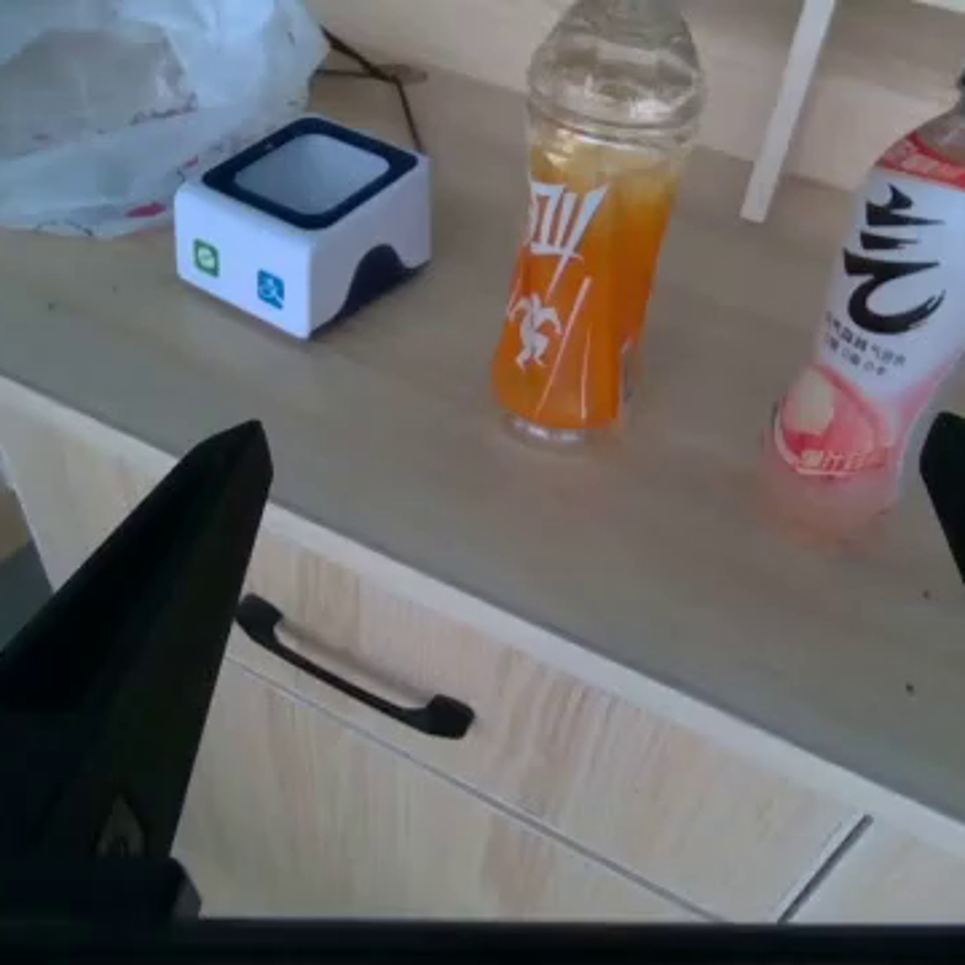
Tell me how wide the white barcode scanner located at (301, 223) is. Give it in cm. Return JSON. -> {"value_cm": 14}
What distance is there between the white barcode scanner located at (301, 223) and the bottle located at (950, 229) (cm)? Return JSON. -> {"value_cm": 30}
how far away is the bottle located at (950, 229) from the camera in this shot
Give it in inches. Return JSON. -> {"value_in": 12}
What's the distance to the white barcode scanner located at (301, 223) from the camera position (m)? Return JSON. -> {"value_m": 0.44}
